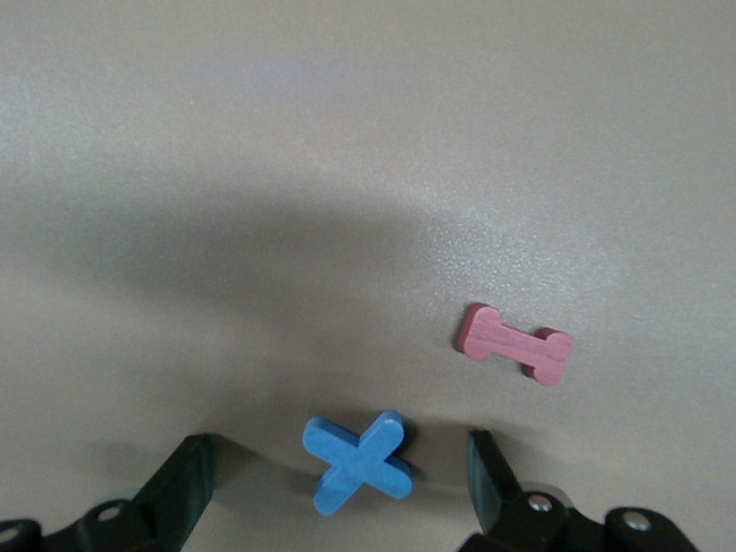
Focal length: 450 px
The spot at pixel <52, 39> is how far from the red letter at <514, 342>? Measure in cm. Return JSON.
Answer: {"estimate_cm": 17.0}
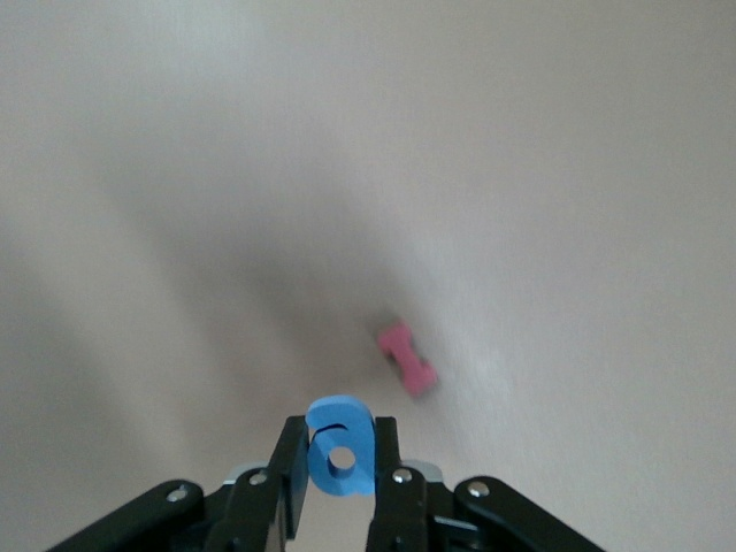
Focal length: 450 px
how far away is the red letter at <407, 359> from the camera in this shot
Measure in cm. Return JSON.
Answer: {"estimate_cm": 21.1}
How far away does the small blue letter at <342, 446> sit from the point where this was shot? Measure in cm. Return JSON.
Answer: {"estimate_cm": 14.5}
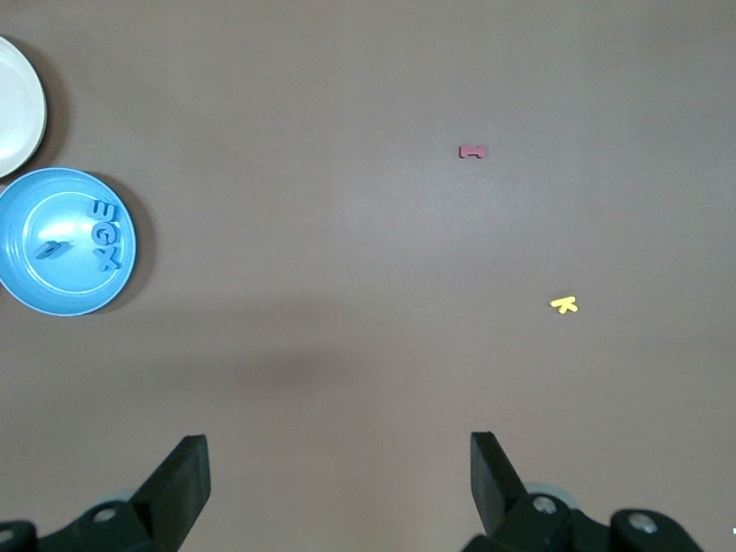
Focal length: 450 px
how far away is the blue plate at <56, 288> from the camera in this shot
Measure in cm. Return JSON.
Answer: {"estimate_cm": 61.1}
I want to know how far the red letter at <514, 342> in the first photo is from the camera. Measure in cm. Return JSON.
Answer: {"estimate_cm": 13.9}
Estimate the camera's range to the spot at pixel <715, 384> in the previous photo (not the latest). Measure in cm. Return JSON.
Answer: {"estimate_cm": 21.3}
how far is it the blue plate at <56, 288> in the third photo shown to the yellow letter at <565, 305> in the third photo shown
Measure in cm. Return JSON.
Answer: {"estimate_cm": 70.7}
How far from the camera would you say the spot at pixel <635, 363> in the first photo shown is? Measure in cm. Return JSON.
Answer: {"estimate_cm": 14.6}
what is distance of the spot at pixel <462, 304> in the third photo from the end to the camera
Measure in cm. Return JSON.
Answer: {"estimate_cm": 14.3}
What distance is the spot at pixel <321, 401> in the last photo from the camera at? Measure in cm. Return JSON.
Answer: {"estimate_cm": 63.4}
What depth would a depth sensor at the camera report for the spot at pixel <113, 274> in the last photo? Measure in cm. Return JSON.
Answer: {"estimate_cm": 60.4}
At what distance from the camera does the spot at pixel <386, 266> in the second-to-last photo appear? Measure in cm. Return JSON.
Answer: {"estimate_cm": 21.8}
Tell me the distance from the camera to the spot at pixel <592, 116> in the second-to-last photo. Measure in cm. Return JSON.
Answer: {"estimate_cm": 22.0}
